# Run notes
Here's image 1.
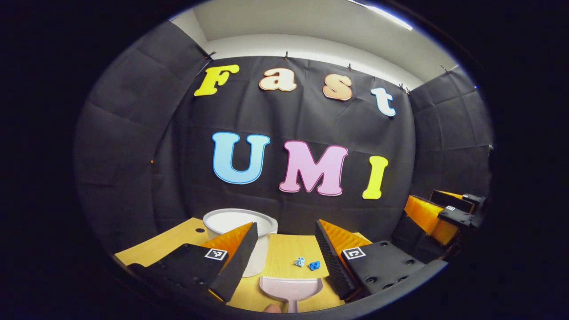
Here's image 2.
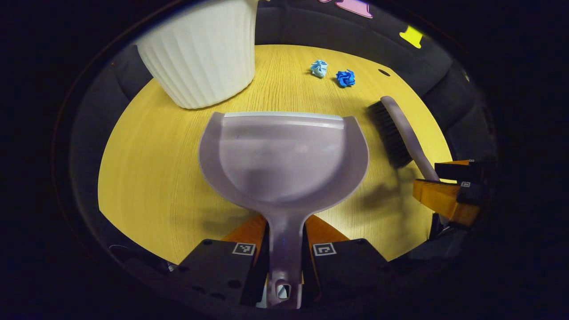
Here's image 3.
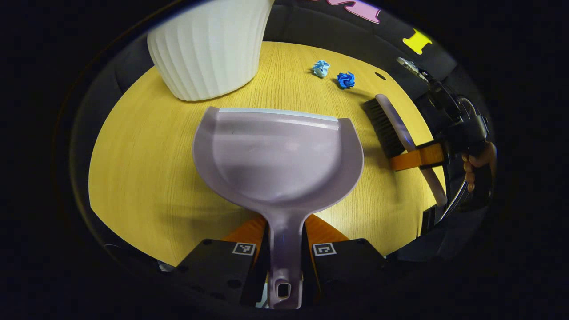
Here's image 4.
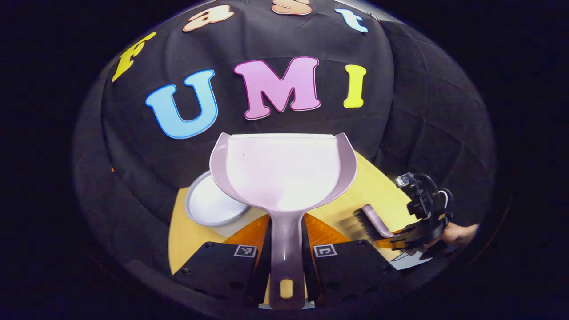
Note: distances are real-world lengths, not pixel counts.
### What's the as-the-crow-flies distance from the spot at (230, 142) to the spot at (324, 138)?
12.0 cm

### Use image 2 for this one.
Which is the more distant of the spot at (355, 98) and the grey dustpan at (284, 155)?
the spot at (355, 98)

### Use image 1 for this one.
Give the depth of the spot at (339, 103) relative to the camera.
58.8 cm

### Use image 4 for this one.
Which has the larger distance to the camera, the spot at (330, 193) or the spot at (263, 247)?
the spot at (330, 193)

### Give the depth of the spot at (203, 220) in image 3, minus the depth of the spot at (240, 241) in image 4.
6.2 cm

